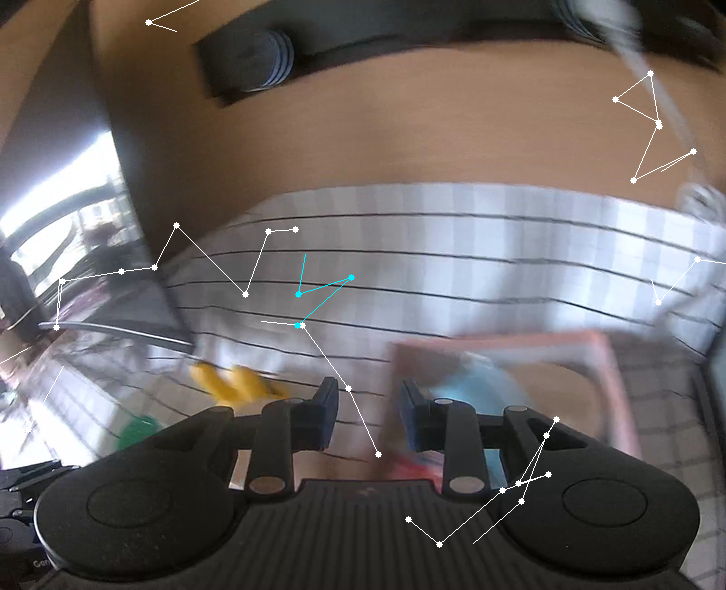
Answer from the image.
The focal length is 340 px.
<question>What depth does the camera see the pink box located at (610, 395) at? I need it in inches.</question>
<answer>8.4</answer>
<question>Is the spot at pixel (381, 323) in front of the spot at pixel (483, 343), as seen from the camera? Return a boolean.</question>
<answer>false</answer>
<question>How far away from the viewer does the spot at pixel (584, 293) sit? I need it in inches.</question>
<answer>10.6</answer>
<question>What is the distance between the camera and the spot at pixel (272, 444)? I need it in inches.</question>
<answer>2.7</answer>
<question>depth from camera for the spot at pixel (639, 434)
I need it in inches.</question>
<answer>8.7</answer>
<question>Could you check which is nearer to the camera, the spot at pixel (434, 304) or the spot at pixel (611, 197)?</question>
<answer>spot at pixel (611, 197)</answer>
